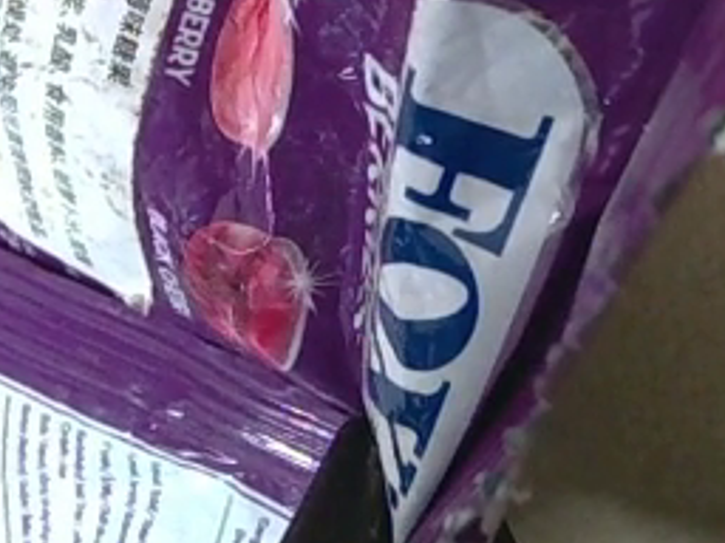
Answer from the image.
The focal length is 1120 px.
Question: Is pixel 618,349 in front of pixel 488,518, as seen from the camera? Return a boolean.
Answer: False

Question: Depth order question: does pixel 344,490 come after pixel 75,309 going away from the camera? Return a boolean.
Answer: False

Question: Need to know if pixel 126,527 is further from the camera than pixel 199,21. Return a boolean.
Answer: True

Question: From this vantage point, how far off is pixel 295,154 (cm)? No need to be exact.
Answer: 8 cm

